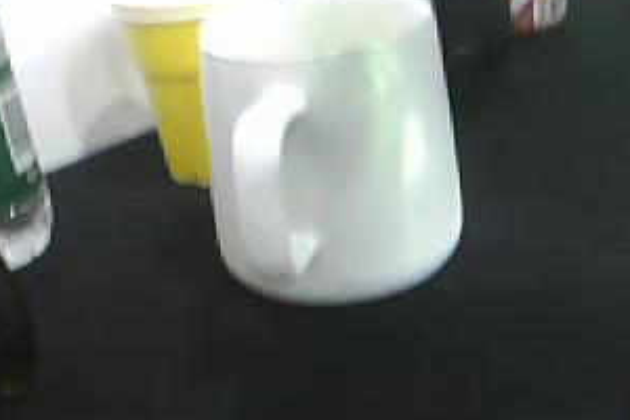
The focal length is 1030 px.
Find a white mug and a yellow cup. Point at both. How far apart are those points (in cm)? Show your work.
White mug: pixel (345, 141), depth: about 31.4 cm
Yellow cup: pixel (169, 76), depth: about 42.4 cm
Offset in the image plane: about 8.2 cm
Depth offset = 42.4 - 31.4 = 11.0 cm
Total distance = sqrt(offset in the image plane^2 + depth offset^2) = sqrt(8.2^2 + 11.0^2) = 13.7 cm
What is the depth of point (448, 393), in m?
0.284
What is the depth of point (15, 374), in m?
0.305
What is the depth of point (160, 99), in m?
0.437
